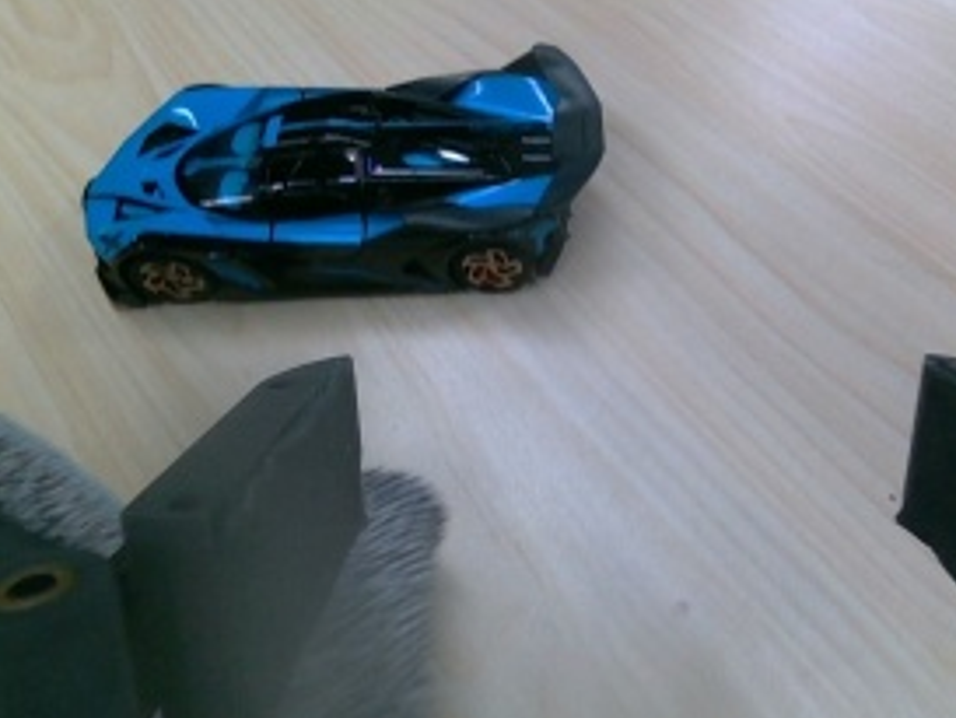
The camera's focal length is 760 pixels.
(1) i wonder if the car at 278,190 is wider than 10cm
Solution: no
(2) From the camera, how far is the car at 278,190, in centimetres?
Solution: about 20.1cm
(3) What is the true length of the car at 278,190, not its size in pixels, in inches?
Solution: about 5.6in
